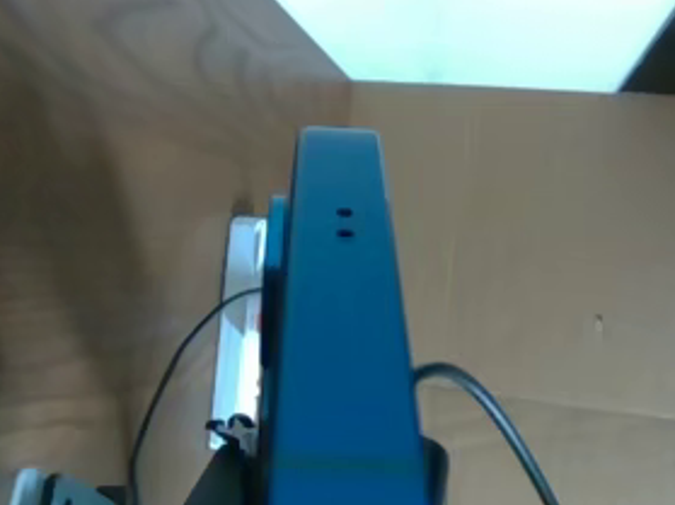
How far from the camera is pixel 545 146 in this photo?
103.1 cm

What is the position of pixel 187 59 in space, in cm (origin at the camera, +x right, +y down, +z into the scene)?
(-10.9, -14.1, 56.1)

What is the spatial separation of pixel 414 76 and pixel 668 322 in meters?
0.447

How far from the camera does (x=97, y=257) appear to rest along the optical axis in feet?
1.533

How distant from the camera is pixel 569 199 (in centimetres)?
102.4

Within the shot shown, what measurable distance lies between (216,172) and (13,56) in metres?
0.286

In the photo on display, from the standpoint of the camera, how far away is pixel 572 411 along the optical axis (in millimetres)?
1029

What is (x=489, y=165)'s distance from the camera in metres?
1.051

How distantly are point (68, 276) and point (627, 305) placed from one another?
0.773m

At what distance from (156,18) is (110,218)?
136 millimetres

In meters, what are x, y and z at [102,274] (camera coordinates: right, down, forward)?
(-0.142, 0.013, 0.473)

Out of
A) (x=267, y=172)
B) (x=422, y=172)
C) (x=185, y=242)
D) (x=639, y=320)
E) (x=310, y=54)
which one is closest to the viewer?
(x=185, y=242)

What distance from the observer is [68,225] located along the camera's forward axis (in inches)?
16.90

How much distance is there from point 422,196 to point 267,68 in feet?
1.298

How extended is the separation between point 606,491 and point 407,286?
36.0cm

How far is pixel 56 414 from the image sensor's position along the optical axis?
1.450 ft

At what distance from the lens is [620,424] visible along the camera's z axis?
1015 millimetres

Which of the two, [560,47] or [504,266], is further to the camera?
[504,266]

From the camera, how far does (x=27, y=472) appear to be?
26.3 centimetres

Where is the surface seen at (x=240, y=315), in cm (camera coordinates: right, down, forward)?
(-8.4, 5.4, 68.3)

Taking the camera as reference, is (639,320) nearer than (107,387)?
No

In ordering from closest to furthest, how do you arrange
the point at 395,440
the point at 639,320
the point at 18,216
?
the point at 395,440 < the point at 18,216 < the point at 639,320

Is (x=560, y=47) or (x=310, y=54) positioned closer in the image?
(x=560, y=47)
